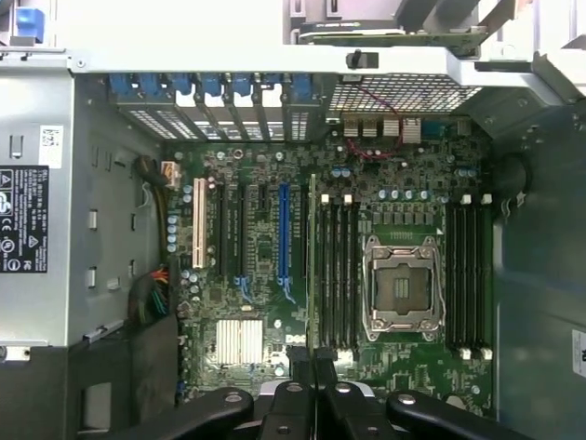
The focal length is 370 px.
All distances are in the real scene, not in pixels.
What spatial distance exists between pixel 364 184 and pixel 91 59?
0.813 feet

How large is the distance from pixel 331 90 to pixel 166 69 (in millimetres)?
124

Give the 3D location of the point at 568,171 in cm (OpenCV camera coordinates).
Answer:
(19.9, -3.5, 26.2)

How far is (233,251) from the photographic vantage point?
361 millimetres

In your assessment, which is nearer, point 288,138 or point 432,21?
point 288,138

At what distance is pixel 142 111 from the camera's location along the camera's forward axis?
272 millimetres

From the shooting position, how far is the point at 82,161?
23.0 cm

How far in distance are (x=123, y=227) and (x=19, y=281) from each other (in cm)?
8.4

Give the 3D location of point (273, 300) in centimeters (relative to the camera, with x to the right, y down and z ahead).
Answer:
(-2.0, 7.8, 35.9)

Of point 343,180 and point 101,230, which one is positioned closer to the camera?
point 101,230

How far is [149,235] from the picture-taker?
13.23 inches

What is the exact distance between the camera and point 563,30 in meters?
0.39

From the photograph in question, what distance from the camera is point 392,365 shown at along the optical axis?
1.172 ft

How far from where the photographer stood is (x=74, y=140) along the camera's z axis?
0.22m

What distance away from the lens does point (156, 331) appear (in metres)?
0.29

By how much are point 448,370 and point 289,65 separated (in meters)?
0.32

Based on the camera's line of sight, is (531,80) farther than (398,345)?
No
